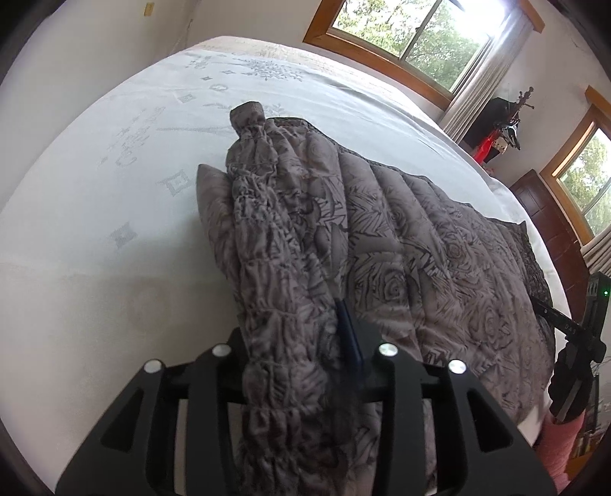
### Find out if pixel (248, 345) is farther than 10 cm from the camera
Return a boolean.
false

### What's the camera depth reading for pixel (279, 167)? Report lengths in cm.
12 cm

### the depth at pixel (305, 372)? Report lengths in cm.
8 cm

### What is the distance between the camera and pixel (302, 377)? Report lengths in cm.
8 cm

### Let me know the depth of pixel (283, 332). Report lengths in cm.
8 cm

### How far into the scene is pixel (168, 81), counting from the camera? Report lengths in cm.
27 cm

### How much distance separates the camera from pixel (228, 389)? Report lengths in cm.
7 cm

